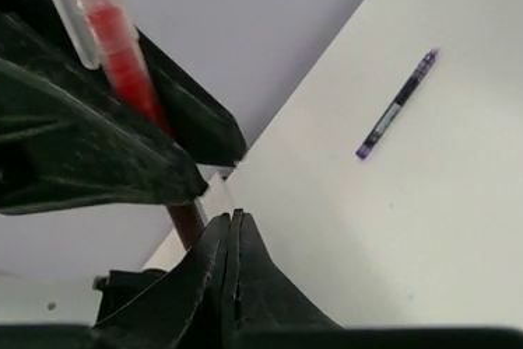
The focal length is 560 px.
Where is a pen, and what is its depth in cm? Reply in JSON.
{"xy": [428, 59], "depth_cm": 48.1}
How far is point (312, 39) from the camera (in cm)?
66.9
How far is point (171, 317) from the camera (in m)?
0.080
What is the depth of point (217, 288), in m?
0.093
